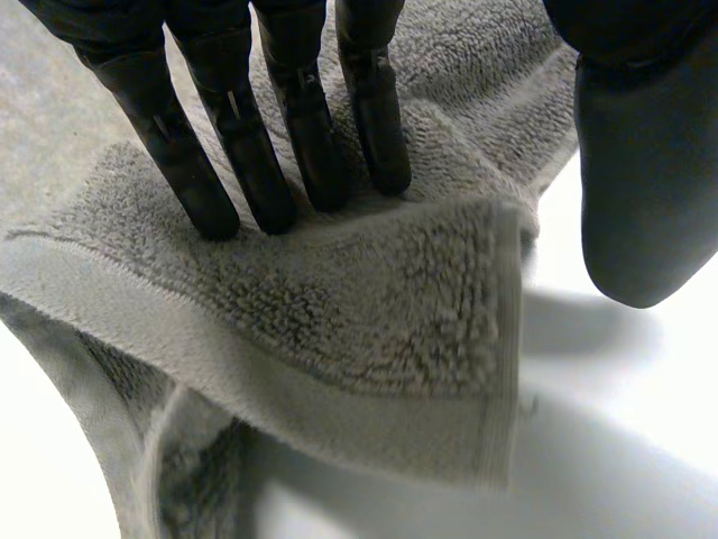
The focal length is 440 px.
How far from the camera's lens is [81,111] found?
569mm

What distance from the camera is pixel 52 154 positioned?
55.9 centimetres

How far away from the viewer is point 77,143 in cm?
57.4

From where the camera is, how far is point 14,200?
21.45 inches

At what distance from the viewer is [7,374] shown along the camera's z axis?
1.412 feet
